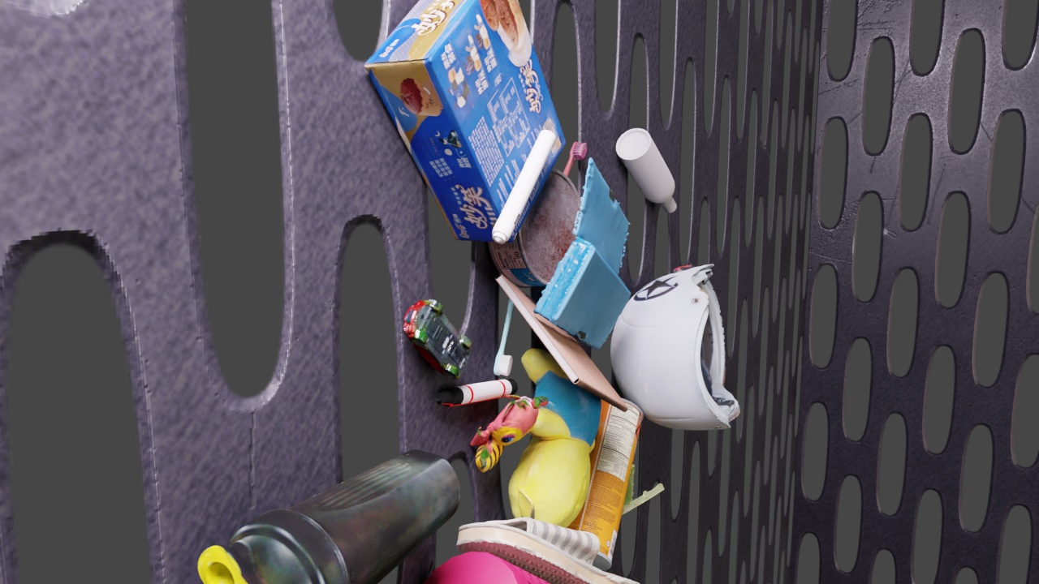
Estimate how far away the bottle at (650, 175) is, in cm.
113.6
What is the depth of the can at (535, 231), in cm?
82.1
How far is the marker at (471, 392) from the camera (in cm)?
77.5
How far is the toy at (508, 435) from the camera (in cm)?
79.3
